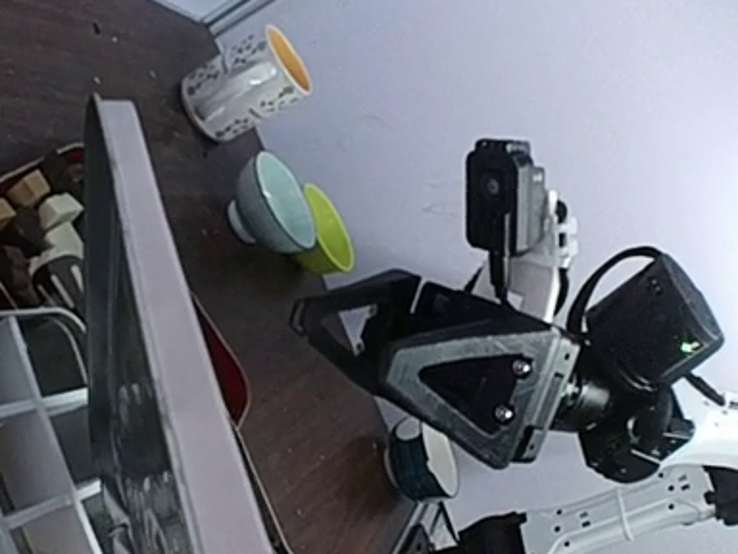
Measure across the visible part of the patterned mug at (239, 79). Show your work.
Physical span: about 8.2 cm
Edge pixels: (223, 52), (263, 118)
Span in pixels = sqrt((263 - 223)^2 + (118 - 52)^2) = 77 px
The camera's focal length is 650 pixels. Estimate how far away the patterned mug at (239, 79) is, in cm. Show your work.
Depth = focal length * physical span / span in pixels = 650 * 8.2 / 77 = 69.2 cm
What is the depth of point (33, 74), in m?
0.460
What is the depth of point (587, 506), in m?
0.569
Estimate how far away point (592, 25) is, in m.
0.704
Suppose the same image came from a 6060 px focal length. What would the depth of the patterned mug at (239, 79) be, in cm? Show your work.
Depth = focal length * physical span / span in pixels = 6060 * 8.2 / 77 = 645.4 cm
